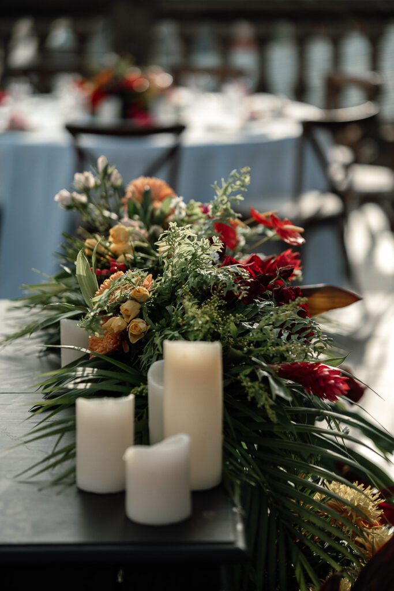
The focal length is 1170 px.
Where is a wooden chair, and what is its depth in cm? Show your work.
Pixel: (336, 174)
Endpoints: (342, 108), (348, 278)
Apparent size = sqrt((348 - 342)**2 + (278 - 108)**2) = 170 px
Physical size ~ 69.9 cm
Depth = focal length * physical size / apparent size = 1170 * 69.9 / 170 = 481.1 cm
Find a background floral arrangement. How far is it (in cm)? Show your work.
Pixel: (127, 89)
Endpoints: (79, 88), (169, 85)
Apparent size = sqrt((169 - 79)**2 + (88 - 85)**2) = 90 px
Physical size ~ 37.8 cm
Depth = focal length * physical size / apparent size = 1170 * 37.8 / 90 = 491.4 cm
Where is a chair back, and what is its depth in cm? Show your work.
Pixel: (131, 133)
Endpoints: (68, 132), (179, 152)
Apparent size = sqrt((179 - 68)**2 + (152 - 132)**2) = 113 px
Physical size ~ 40.5 cm
Depth = focal length * physical size / apparent size = 1170 * 40.5 / 113 = 419.3 cm
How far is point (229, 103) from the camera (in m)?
4.94
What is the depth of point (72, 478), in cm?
195.8
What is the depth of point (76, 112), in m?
5.02
